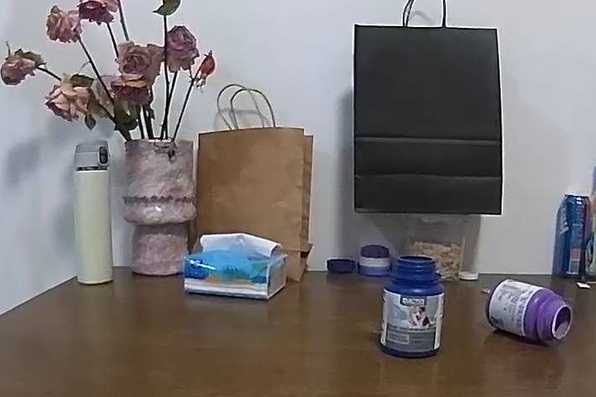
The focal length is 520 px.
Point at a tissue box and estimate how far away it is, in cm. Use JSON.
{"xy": [234, 264], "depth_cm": 74.7}
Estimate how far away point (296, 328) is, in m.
0.626
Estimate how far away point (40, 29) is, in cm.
91.3
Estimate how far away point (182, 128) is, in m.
0.949
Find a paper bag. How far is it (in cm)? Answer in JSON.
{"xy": [252, 181], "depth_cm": 89.6}
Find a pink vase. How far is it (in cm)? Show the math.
Position in the image: (159, 192)
Endpoints: (125, 207), (194, 207)
Span in pixels = 194 - 125 = 69 px
Actual span ~ 12.2 cm
Depth = focal length * actual span / span in pixels = 520 * 12.2 / 69 = 91.9 cm
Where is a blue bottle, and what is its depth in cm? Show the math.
Position in the image: (412, 299)
Endpoints: (409, 356), (416, 256)
Span in pixels = sqrt((416 - 409)**2 + (356 - 256)**2) = 100 px
Actual span ~ 10.2 cm
Depth = focal length * actual span / span in pixels = 520 * 10.2 / 100 = 53.0 cm
